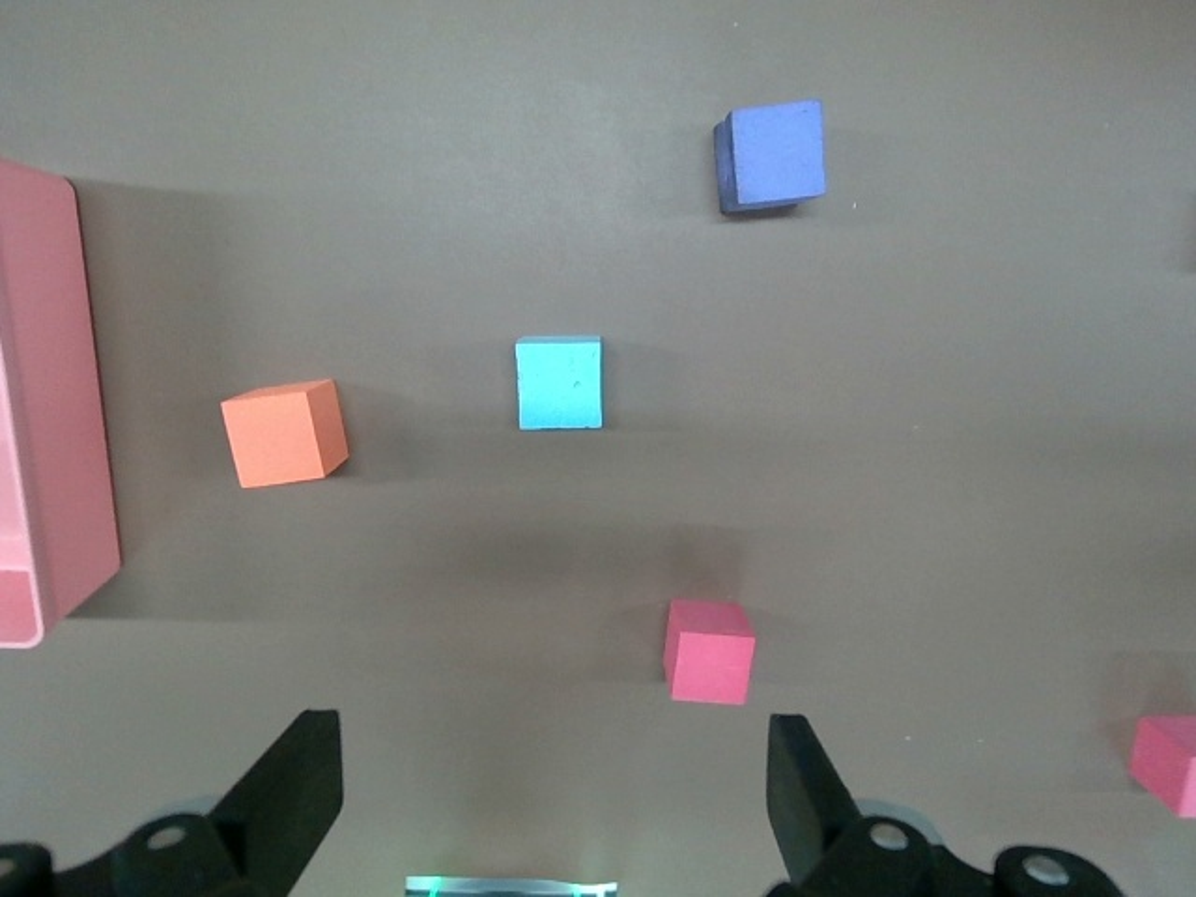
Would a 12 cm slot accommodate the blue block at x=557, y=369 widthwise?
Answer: yes
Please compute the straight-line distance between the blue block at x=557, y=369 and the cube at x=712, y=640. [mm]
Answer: 235 mm
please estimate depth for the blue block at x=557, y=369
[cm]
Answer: 49.3 cm
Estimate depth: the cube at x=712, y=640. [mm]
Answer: 549 mm
